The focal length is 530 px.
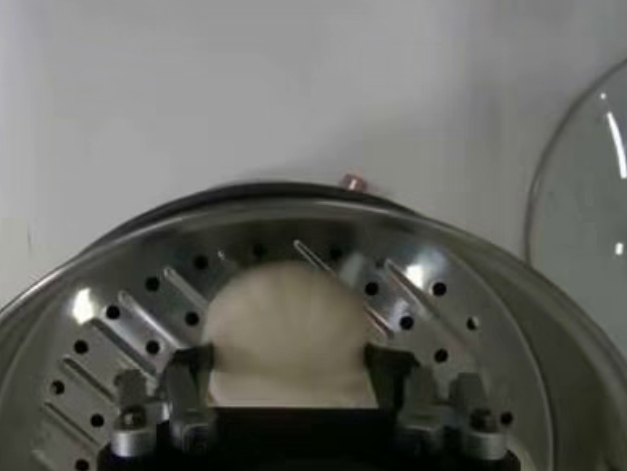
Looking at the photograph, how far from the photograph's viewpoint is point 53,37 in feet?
1.140

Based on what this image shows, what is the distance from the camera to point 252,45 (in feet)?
1.211

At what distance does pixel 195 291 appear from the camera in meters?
0.237

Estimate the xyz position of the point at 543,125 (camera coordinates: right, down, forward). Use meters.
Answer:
(0.170, -0.082, 0.409)

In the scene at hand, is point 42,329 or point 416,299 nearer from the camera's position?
point 42,329

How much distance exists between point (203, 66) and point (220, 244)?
7.24 inches

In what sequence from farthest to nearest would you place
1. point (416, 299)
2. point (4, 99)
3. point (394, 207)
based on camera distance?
point (4, 99) > point (416, 299) > point (394, 207)

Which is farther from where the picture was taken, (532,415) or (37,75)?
(37,75)

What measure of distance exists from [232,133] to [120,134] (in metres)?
0.080

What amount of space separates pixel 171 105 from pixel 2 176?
13.1cm

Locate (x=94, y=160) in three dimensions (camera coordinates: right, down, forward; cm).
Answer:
(-15.7, -5.3, 36.3)

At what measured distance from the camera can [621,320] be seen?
1.430ft

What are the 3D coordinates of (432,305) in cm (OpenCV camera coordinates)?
(5.6, 3.3, 25.8)

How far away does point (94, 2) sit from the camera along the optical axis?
0.349 meters

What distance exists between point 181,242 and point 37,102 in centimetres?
20.6

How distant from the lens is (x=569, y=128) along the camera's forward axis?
0.411m

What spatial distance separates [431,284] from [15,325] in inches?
7.02

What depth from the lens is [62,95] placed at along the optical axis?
13.92 inches

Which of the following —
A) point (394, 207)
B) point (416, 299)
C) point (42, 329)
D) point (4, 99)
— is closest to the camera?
point (394, 207)

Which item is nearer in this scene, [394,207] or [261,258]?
[394,207]

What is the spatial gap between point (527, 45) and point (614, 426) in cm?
28.1

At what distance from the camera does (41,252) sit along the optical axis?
366 mm

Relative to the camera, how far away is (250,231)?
9.28 inches
